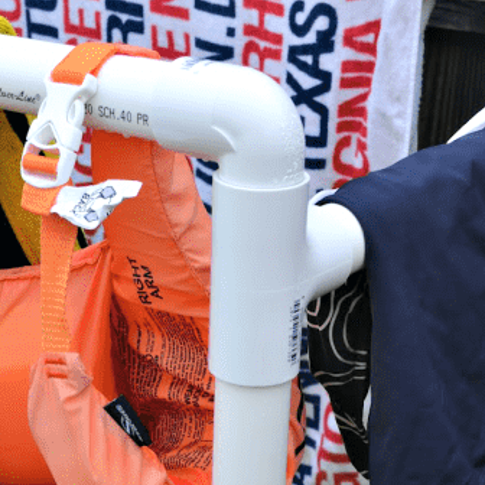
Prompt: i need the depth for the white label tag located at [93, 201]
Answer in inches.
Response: approximately 39.2 in

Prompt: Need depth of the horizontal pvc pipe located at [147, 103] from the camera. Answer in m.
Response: approximately 0.981 m

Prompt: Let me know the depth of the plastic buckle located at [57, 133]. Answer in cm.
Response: approximately 99.8 cm

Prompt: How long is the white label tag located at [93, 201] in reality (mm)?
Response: approximately 48 mm

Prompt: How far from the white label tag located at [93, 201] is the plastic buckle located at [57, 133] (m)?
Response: approximately 0.041 m

